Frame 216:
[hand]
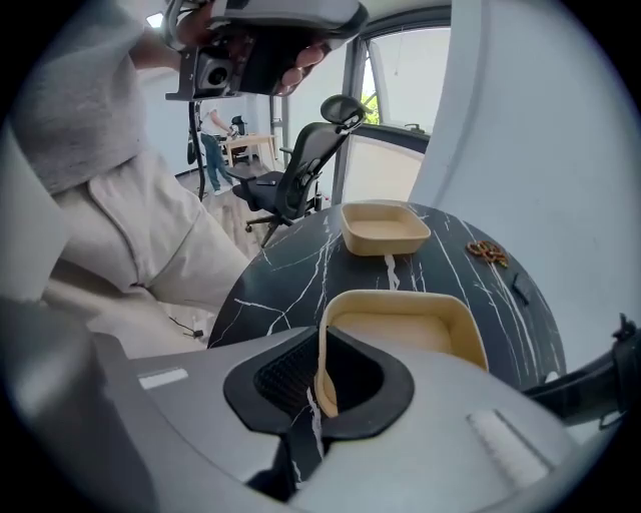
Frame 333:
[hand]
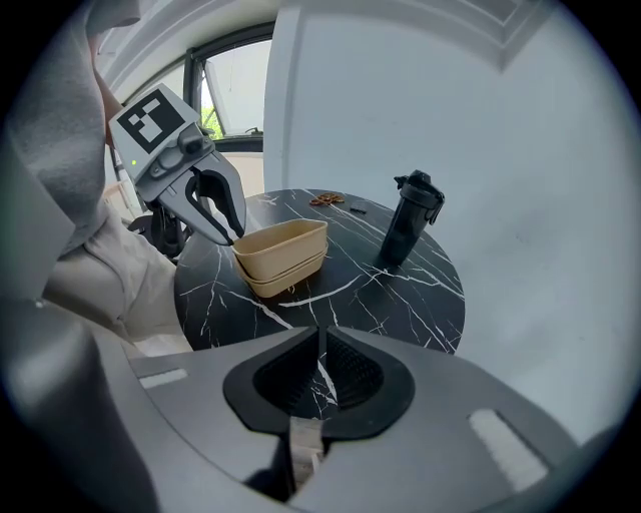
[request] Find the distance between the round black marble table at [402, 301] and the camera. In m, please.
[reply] 0.28
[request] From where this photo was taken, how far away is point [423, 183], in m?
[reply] 0.25
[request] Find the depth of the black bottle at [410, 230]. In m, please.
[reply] 0.30
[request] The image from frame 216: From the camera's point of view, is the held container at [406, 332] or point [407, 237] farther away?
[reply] point [407, 237]
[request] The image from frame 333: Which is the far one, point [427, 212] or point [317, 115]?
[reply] point [317, 115]
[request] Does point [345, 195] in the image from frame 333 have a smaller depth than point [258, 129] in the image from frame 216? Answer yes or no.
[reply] yes
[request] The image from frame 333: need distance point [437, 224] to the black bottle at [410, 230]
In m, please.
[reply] 0.58
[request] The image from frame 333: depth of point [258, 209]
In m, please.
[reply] 0.50
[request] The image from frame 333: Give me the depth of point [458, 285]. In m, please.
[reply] 0.34
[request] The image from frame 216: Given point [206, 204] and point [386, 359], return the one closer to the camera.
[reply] point [386, 359]
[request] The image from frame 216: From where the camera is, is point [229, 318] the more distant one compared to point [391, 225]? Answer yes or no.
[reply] no
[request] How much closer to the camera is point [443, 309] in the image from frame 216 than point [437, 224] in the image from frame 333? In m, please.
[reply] 0.54
